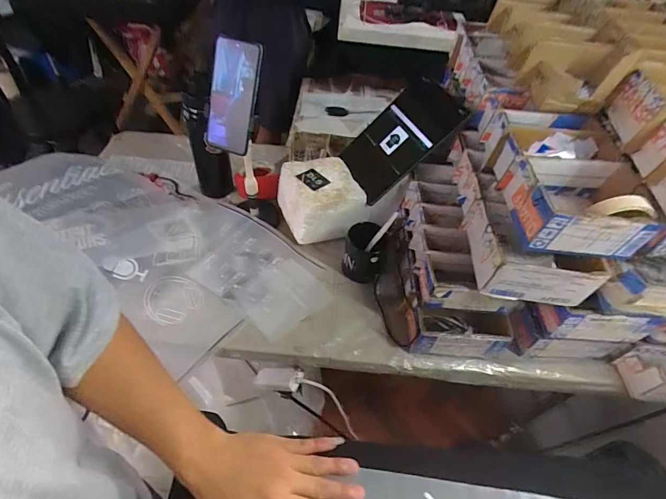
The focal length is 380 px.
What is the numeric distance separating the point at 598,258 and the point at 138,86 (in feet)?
7.777

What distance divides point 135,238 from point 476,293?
63.1 cm

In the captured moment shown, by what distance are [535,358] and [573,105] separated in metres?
0.439

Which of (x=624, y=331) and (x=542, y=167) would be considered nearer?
(x=542, y=167)

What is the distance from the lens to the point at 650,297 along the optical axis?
0.541m

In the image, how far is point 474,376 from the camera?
0.699 m

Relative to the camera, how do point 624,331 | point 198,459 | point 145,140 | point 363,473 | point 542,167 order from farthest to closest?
point 145,140 → point 624,331 → point 542,167 → point 363,473 → point 198,459

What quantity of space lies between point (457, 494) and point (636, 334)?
1.401ft

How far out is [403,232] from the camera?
78.0 cm

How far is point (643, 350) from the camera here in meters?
0.668

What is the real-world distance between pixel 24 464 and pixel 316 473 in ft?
0.938

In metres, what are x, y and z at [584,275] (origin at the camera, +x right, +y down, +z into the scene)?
(0.347, 0.037, 0.537)

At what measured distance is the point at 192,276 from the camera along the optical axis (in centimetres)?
73.1

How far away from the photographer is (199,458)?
0.374 meters

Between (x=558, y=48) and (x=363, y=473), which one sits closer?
(x=363, y=473)

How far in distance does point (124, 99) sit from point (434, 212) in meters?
2.214

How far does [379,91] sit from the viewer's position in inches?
57.70

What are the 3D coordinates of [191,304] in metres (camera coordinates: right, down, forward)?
(-0.264, 0.102, 0.701)

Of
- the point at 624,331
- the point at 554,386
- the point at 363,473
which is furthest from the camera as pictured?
the point at 554,386

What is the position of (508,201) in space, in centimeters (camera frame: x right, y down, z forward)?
(26.9, -7.3, 59.5)

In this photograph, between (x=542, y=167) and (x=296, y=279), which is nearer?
(x=542, y=167)

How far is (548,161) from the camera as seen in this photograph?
56.1cm

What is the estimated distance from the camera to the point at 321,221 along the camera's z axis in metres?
0.781
